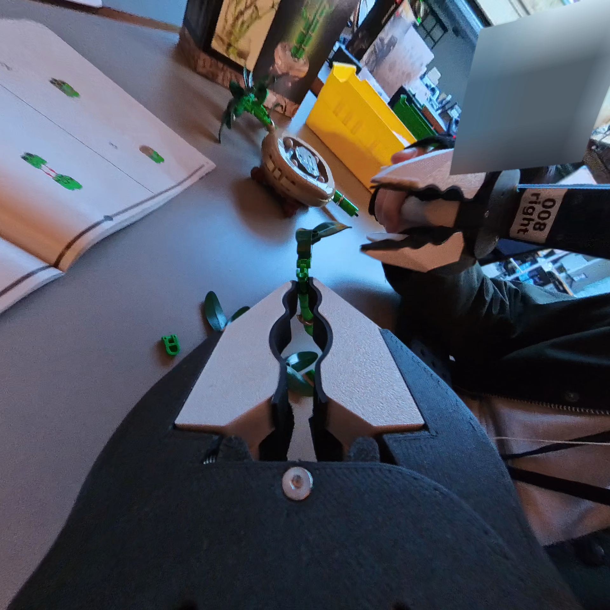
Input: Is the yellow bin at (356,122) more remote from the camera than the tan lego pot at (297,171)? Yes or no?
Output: Yes
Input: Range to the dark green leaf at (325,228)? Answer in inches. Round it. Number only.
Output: 7
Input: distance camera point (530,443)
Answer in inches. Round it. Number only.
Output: 11
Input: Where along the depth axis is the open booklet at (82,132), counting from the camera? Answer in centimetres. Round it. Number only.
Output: 20
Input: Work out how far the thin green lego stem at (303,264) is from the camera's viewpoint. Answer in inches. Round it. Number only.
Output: 6
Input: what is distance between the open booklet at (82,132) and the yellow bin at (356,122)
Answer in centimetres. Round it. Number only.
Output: 44
